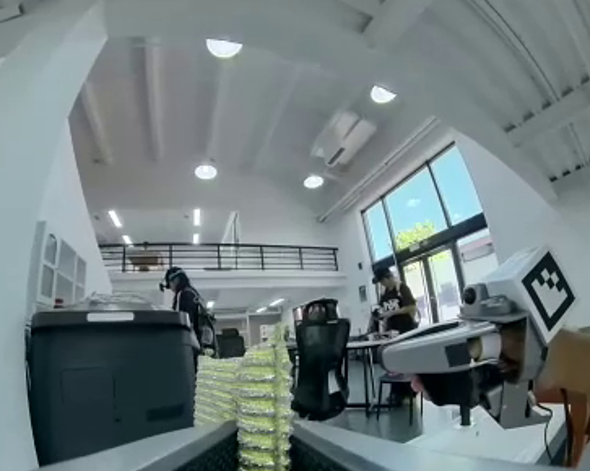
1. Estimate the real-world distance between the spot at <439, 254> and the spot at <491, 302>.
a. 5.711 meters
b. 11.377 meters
a
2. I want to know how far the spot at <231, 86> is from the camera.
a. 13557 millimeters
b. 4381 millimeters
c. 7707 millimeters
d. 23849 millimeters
b
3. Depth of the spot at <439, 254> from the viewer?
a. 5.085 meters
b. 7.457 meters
a
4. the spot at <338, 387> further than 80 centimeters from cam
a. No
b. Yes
b
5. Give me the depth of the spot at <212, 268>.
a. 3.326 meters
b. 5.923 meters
b
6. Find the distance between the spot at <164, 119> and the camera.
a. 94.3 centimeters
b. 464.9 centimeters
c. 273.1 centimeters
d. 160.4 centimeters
b
